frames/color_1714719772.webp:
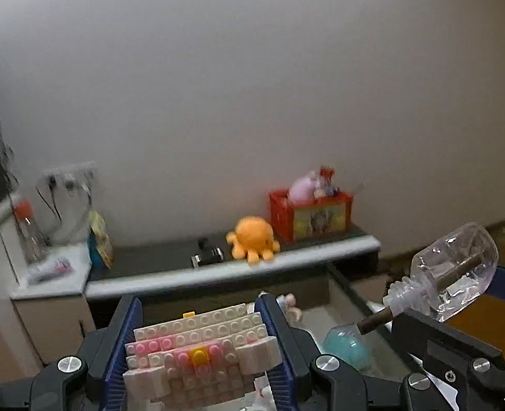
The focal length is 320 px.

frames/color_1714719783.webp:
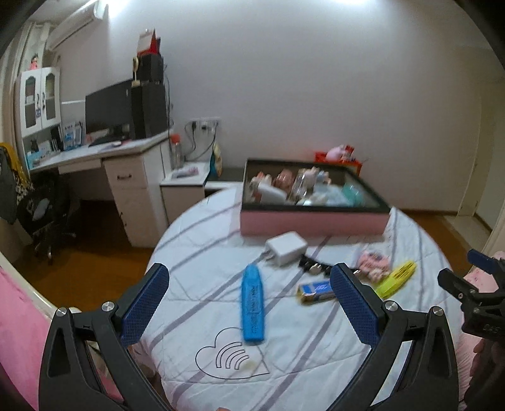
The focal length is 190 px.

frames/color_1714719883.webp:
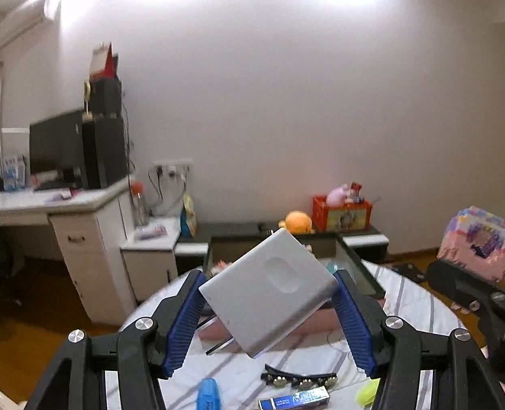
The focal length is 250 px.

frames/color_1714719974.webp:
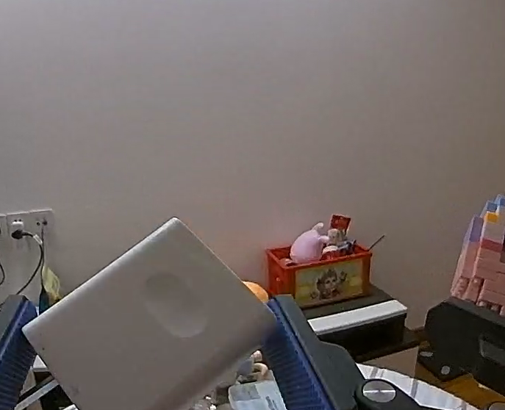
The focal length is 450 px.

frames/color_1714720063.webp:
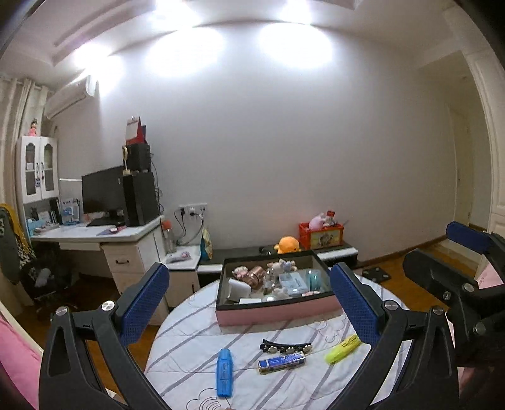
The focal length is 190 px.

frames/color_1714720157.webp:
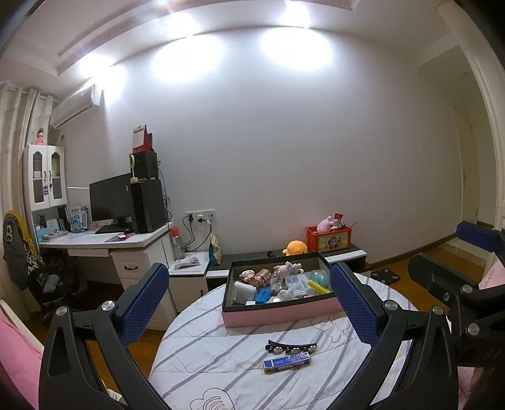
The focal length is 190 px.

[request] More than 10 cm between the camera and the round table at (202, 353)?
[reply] yep
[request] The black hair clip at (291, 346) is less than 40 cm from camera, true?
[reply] yep
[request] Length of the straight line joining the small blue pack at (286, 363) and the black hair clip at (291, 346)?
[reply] about 4 cm
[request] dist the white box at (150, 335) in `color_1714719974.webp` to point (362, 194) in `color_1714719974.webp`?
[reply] about 168 cm
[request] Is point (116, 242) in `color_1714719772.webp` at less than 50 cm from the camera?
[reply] nope
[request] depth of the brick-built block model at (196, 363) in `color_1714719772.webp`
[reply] about 7 cm
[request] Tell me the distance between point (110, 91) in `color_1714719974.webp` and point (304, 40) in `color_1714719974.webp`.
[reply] about 71 cm
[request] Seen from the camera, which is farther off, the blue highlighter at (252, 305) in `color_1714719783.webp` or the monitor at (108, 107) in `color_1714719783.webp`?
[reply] the monitor
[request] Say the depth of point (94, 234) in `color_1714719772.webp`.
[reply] about 109 cm
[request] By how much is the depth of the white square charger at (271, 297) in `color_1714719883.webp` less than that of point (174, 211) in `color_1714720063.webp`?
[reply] 141 cm
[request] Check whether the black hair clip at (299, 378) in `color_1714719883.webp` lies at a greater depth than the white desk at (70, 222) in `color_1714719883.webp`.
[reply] nope
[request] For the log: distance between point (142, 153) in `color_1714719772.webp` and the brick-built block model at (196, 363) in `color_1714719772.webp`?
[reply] about 127 cm
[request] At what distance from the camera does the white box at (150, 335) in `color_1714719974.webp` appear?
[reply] about 10 cm
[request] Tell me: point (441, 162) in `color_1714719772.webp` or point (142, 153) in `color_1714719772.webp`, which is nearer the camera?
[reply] point (142, 153) in `color_1714719772.webp`
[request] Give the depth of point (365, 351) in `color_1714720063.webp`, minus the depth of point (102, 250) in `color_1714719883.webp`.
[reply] -75 cm
